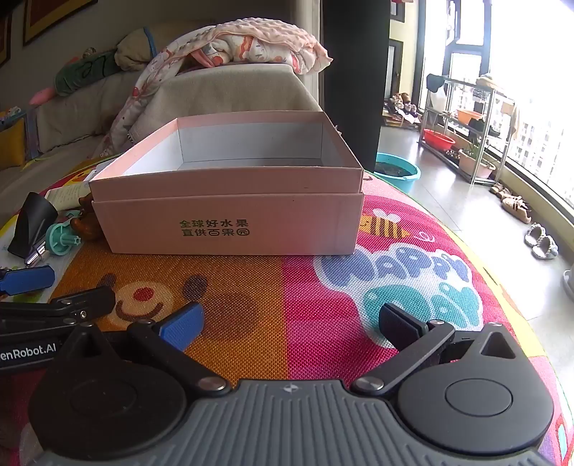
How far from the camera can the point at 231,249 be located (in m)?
0.188

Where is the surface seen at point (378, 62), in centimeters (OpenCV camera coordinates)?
(31.7, -64.9, 77.7)

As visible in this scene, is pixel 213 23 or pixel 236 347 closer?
pixel 236 347

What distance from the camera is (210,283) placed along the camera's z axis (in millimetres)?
173

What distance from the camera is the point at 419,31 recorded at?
2318 millimetres

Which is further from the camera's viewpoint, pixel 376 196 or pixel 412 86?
pixel 412 86

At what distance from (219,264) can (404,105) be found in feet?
11.233

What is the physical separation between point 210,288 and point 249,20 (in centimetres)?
50.8

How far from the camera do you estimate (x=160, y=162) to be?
272 mm

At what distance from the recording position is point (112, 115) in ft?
2.513

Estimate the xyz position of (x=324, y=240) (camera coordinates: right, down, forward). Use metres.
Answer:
(0.023, -0.001, 0.186)

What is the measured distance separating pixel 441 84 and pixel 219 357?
260.0 cm

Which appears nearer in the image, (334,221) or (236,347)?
(236,347)

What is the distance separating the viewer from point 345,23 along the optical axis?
2.161ft

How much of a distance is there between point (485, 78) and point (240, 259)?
207.3 centimetres

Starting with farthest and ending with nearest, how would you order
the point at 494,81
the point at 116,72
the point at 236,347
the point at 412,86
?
the point at 412,86 → the point at 494,81 → the point at 116,72 → the point at 236,347

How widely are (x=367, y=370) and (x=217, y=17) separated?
126.5 cm

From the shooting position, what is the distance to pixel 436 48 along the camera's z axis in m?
2.154

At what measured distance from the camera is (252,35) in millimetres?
386

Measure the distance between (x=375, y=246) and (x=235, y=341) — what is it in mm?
127

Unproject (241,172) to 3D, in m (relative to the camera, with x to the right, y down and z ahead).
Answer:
(-0.029, -0.042, 0.155)

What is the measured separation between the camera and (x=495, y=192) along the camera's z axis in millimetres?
1525

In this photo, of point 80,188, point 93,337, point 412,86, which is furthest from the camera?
point 412,86
